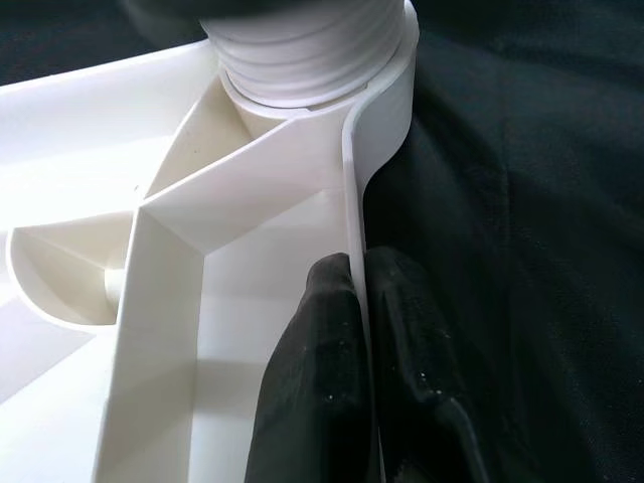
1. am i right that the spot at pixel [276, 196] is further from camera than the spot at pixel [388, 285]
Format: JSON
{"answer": true}
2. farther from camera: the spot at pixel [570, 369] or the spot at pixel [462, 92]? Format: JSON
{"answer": "spot at pixel [462, 92]"}
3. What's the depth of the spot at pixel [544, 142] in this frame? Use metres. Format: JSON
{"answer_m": 0.130}
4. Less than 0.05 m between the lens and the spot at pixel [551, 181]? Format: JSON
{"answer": false}
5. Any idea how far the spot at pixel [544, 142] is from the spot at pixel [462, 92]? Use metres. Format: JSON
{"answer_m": 0.034}
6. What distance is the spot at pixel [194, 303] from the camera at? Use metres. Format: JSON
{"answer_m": 0.142}
